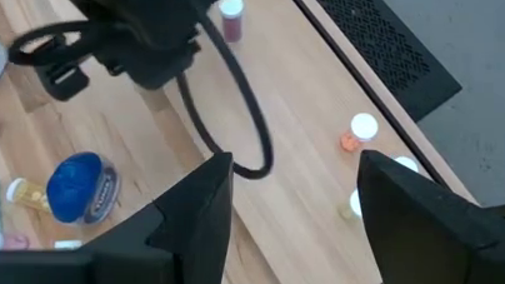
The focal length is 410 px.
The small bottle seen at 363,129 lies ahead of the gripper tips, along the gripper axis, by 26.9 cm.
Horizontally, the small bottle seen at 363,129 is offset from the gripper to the right.
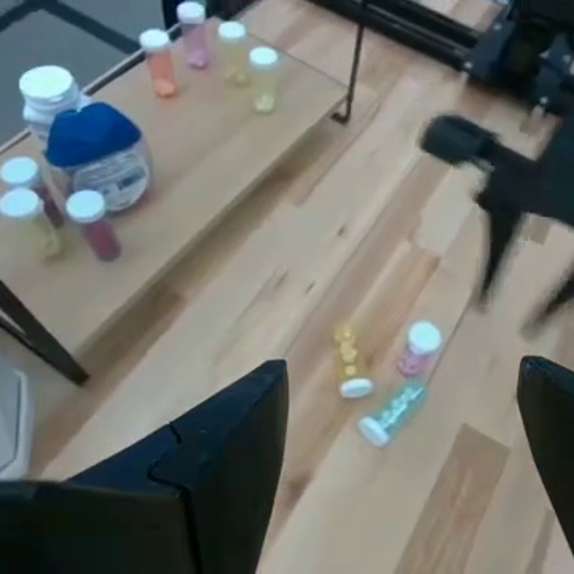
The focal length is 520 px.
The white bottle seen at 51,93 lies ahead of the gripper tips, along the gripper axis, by 33.4 cm.
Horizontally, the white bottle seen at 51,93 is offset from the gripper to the left.
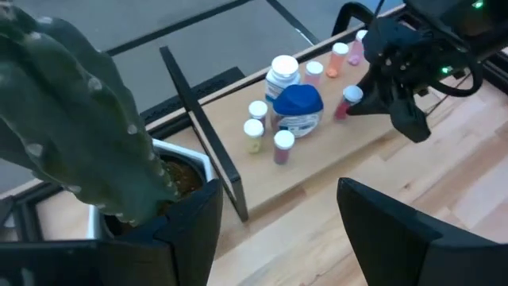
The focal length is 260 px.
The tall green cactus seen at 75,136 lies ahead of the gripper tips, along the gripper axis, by 0.6 cm.
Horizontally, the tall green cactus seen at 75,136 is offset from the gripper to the left.
